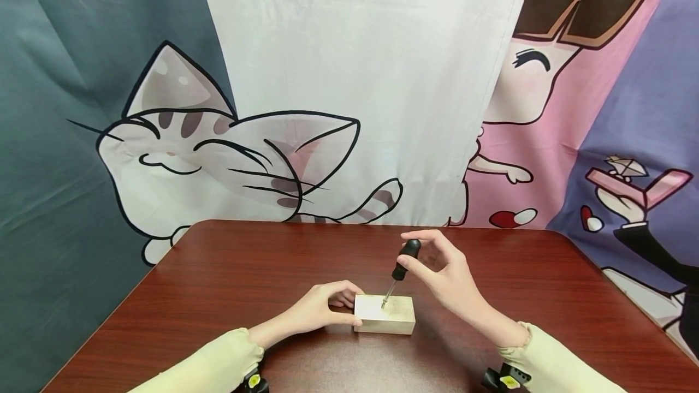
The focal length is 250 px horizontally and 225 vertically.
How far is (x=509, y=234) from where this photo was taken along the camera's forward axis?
0.68m

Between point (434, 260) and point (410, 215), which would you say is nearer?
point (434, 260)

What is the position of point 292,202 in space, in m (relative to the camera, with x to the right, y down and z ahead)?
(-0.149, 0.015, 0.649)

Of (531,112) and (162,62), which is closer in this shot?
(162,62)

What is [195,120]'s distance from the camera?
51.3cm

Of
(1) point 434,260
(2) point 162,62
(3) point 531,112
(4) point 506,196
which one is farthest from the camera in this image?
(4) point 506,196

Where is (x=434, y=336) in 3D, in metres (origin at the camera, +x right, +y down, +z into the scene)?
(0.145, 0.266, 0.438)

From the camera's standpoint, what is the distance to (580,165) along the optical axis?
553 millimetres

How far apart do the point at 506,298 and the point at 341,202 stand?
16.27 inches

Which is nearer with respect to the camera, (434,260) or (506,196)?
(434,260)

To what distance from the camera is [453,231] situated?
0.70m

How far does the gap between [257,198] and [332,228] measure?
0.704ft

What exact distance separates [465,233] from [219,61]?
27.82 inches

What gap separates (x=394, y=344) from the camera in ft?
1.41

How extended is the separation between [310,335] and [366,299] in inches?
4.78

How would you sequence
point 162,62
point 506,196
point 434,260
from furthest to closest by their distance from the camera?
point 506,196, point 162,62, point 434,260

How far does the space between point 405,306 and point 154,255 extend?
55.0 centimetres

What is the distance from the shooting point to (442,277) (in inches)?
12.94

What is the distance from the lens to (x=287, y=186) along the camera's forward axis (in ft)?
2.00

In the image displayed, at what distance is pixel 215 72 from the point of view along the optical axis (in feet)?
1.50

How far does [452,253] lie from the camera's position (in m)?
0.33

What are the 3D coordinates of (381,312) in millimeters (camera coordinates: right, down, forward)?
(52, 215, 429)

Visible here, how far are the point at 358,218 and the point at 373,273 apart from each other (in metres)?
0.18
